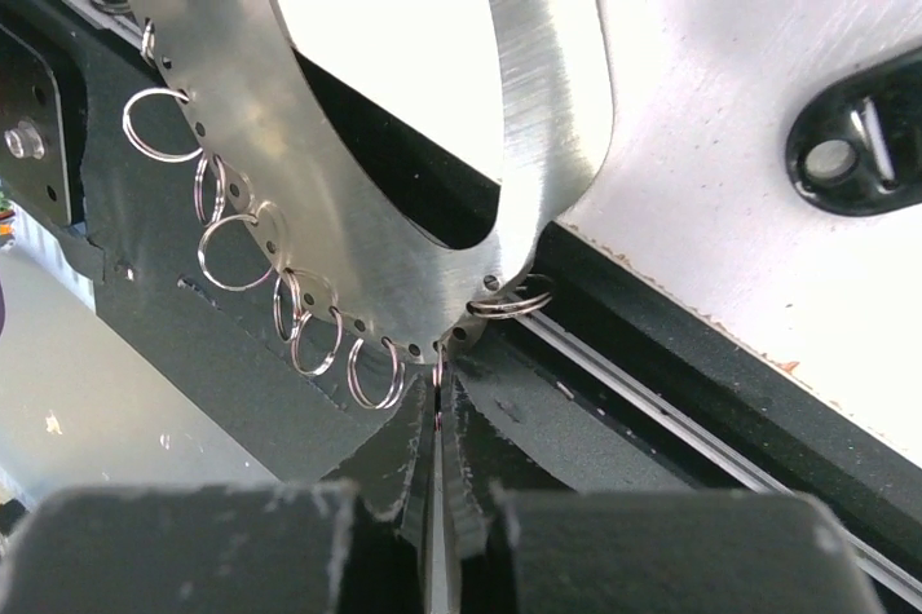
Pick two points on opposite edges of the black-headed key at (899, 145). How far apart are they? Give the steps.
Real size ≈ 2.1 cm
Opposite edges: (878, 68), (916, 203)
Size in pixels = √((916 − 878)² + (203 − 68)²) = 140 px
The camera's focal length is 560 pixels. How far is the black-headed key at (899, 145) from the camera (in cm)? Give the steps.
Distance = focal length × real size ÷ size in pixels = 560 × 2.1 ÷ 140 = 8.4 cm
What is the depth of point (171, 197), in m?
0.184
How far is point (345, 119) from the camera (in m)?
0.140
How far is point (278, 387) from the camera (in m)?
0.198
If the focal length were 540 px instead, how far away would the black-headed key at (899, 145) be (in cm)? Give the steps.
Distance = focal length × real size ÷ size in pixels = 540 × 2.1 ÷ 140 = 8.1 cm
